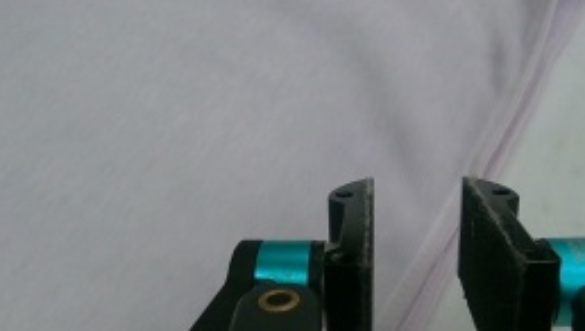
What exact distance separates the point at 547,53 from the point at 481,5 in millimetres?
44

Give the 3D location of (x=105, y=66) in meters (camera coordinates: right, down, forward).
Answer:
(-0.082, -0.044, 0.240)

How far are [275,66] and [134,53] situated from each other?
68mm

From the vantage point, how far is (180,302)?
155 millimetres

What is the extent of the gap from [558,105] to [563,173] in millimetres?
35

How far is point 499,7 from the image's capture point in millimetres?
227

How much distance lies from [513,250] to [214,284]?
10.8cm

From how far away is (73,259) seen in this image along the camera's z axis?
173 mm

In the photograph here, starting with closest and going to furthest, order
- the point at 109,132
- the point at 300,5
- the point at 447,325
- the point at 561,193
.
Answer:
the point at 447,325 < the point at 561,193 < the point at 109,132 < the point at 300,5

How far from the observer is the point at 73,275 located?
169 mm

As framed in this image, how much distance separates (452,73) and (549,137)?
0.050 meters

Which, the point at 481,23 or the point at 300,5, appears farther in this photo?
the point at 300,5

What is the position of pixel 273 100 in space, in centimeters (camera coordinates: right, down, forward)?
(-0.7, -2.6, 20.8)

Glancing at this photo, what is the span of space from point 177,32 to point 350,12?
0.270ft

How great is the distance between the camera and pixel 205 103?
0.214m

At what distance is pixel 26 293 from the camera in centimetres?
16.7

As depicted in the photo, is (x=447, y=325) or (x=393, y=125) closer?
(x=447, y=325)

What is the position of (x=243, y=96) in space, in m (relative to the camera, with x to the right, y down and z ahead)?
(-0.019, -0.028, 0.213)

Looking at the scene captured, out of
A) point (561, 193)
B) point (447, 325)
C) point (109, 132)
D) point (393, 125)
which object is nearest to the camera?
point (447, 325)

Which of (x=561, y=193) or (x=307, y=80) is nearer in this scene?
(x=561, y=193)

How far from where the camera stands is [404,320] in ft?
0.455

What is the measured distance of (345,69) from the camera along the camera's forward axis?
21.4cm

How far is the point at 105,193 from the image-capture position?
7.46 inches
